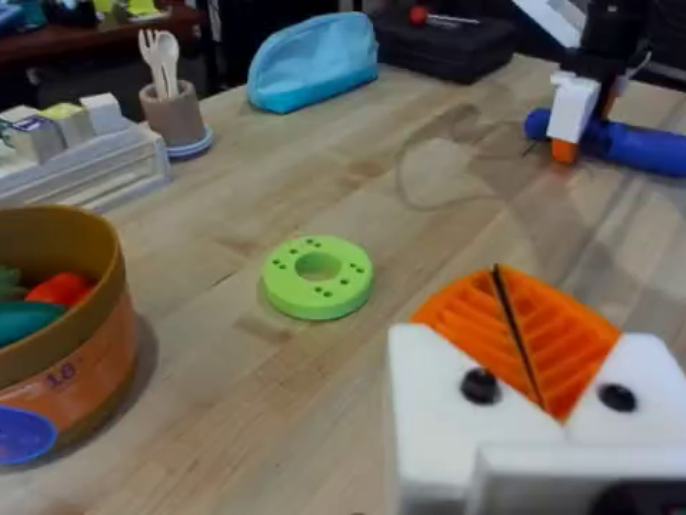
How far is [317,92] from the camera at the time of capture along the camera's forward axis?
71.8cm

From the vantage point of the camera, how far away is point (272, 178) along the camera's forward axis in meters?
0.57

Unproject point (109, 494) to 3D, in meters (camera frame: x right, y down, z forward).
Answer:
(-0.130, 0.132, 0.294)

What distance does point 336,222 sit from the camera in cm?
50.3

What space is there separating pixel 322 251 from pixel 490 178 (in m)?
0.24

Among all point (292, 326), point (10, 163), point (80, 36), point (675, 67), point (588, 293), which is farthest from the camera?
point (675, 67)

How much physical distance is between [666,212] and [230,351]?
45.0 cm

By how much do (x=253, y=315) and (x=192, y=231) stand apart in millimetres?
132

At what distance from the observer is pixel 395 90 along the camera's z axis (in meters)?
0.77

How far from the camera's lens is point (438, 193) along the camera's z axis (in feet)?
1.79

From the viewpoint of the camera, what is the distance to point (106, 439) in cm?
32.1

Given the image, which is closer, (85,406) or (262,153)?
(85,406)

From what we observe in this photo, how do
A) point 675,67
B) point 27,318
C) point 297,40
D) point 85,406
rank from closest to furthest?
point 27,318 < point 85,406 < point 297,40 < point 675,67

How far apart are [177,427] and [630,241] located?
1.388 ft

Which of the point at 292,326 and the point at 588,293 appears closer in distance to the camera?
the point at 292,326

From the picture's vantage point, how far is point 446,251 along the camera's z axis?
46.9cm

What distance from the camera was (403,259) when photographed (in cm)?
45.8

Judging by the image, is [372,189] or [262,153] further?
[262,153]

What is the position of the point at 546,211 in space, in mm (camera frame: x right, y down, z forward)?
(207, -47, 521)

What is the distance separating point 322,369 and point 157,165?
30.6 centimetres

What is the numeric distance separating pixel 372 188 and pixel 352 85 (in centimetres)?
27.5

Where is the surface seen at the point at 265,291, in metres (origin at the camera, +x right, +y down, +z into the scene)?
(-0.063, 0.027, 0.425)

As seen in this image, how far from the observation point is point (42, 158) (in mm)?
484
